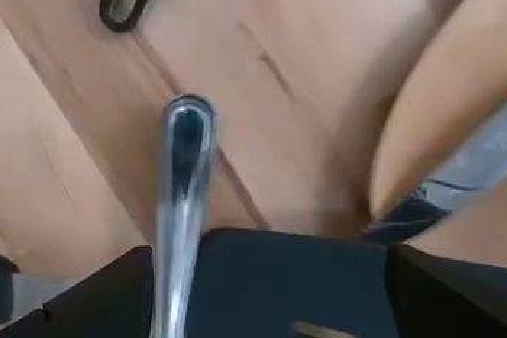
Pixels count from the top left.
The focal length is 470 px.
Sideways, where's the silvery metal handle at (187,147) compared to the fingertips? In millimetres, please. It comes to 28 mm left.
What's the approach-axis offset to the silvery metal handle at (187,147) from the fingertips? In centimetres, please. Approximately 7.6 cm.
